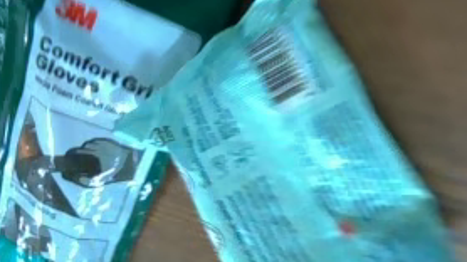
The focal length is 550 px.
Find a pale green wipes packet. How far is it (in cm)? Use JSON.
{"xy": [313, 199], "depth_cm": 17.6}
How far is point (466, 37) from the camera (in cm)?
17.9
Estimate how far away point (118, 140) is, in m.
0.214
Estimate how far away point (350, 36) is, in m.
0.190
